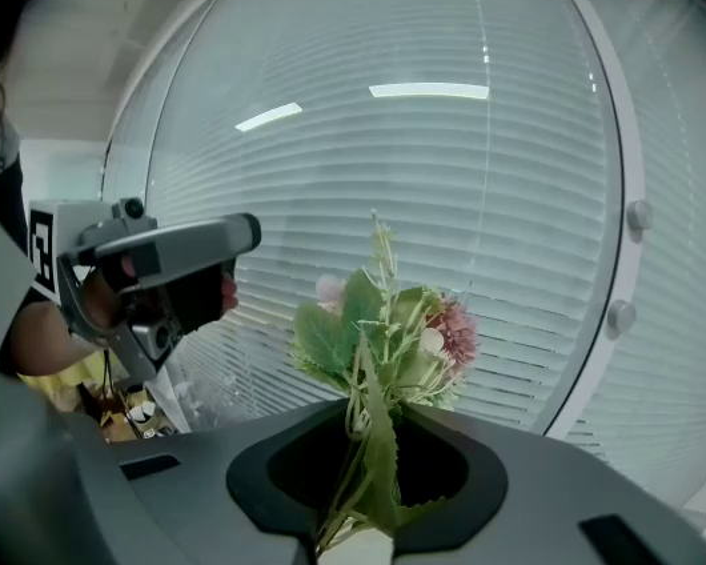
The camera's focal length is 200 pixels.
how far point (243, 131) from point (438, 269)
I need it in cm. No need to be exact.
roughly 44 centimetres
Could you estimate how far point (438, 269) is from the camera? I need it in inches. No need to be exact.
roughly 9 inches
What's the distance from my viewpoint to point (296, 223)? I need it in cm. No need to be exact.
roughly 30 centimetres
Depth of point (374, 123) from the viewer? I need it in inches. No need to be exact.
roughly 9 inches
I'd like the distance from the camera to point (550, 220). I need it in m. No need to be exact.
roughly 0.16 metres
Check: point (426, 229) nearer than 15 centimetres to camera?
no
